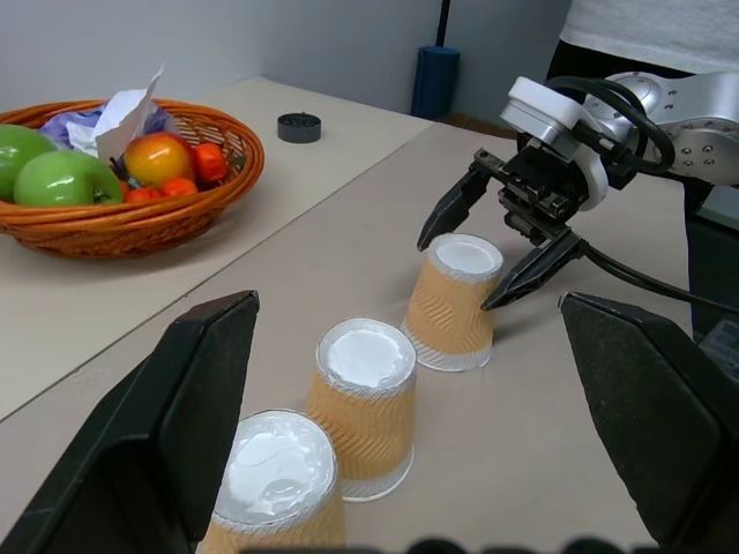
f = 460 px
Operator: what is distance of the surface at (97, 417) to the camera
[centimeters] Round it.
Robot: 6 centimeters.
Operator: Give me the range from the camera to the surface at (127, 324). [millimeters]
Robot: 331 millimeters.
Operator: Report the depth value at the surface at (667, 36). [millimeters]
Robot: 753 millimeters.
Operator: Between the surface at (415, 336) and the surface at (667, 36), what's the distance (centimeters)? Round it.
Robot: 78 centimeters.
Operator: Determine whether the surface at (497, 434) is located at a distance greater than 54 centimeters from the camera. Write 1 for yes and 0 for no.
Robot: 0
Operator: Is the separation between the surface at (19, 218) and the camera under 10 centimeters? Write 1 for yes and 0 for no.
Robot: 0
